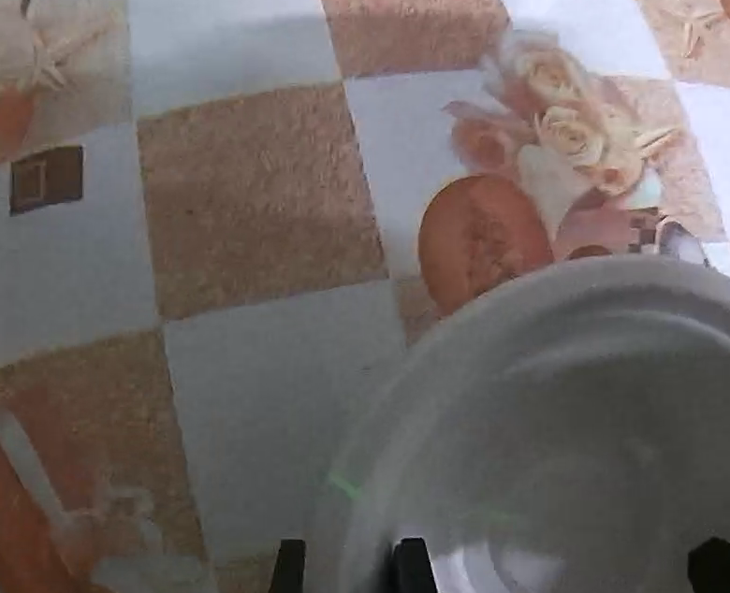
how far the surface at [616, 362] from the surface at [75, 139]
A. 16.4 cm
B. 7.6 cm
A
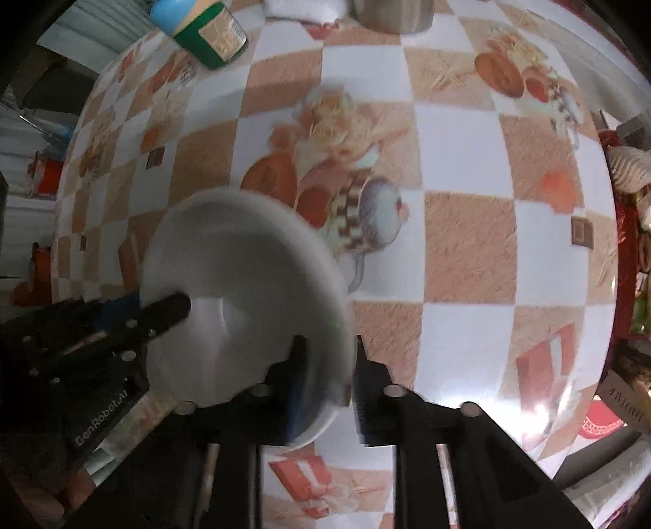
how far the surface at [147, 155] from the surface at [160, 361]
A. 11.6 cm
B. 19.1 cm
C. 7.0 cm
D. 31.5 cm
B
